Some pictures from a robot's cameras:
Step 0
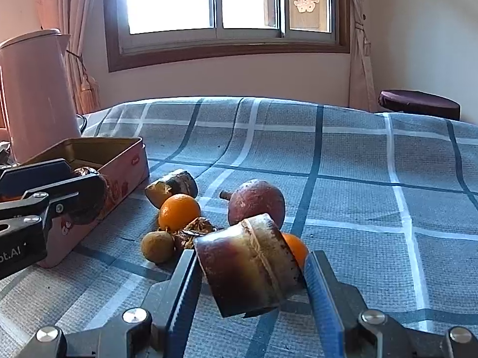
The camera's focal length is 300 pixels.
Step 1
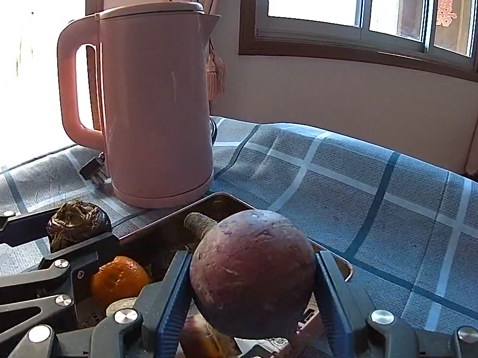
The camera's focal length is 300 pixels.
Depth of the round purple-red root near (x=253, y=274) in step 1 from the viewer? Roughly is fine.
About 9 cm.
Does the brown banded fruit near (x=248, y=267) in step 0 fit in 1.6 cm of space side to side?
no
